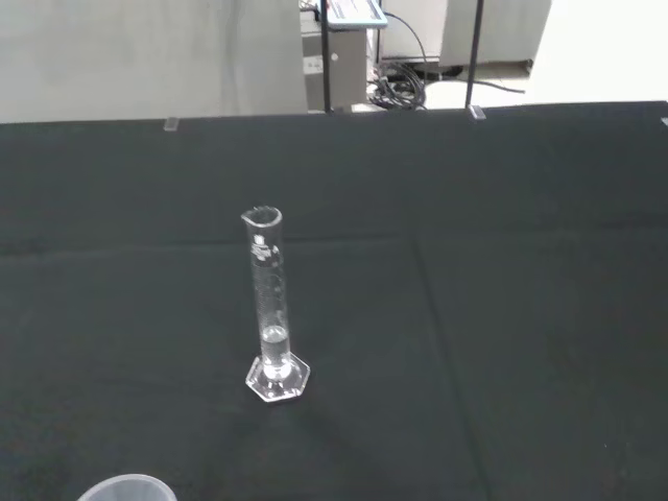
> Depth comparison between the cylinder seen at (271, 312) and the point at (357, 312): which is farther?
point at (357, 312)
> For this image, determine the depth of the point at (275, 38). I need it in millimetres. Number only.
1581
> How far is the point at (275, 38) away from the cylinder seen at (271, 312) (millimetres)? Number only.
1182
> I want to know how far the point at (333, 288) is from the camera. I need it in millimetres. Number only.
724
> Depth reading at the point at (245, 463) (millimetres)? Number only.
553
